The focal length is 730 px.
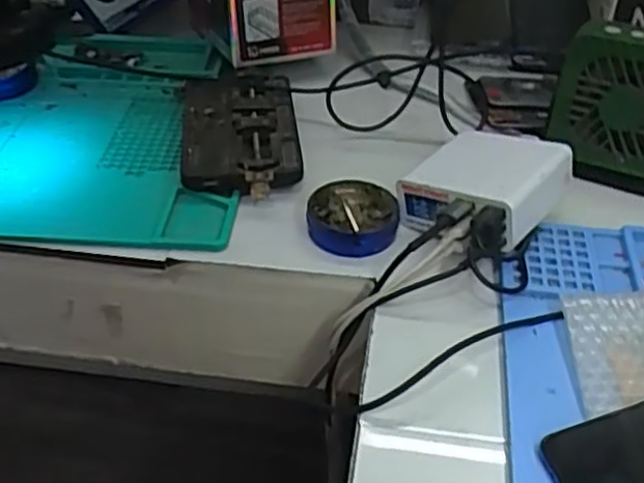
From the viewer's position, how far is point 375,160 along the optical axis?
1.949 ft

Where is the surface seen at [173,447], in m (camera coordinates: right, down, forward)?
(-0.250, 0.348, 1.246)

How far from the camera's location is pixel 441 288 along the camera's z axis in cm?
46.1

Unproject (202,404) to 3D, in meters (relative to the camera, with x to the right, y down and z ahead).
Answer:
(-0.212, 0.291, 1.314)

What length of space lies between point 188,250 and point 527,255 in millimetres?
219

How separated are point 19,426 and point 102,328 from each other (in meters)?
0.85

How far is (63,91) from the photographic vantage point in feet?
2.08

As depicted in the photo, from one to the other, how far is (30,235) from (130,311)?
83mm

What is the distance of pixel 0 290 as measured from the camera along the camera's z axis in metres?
0.52

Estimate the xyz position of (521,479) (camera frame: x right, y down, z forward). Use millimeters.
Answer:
(95, 114, 350)

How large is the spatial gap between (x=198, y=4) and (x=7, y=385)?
90.6 cm

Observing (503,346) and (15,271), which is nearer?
(503,346)

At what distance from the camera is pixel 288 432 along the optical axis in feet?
4.14

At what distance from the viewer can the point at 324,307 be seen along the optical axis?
481 mm

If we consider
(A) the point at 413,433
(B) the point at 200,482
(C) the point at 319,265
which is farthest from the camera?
(B) the point at 200,482

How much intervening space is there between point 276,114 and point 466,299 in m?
0.21

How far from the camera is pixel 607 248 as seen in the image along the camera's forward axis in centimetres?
48.3

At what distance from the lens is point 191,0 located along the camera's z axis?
697 mm

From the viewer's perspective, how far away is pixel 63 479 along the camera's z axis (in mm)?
1197

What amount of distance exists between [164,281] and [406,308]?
0.528 ft

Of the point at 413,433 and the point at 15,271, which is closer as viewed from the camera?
the point at 413,433

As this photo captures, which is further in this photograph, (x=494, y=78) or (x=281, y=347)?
(x=494, y=78)

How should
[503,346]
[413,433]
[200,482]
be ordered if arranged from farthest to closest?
[200,482] > [503,346] > [413,433]
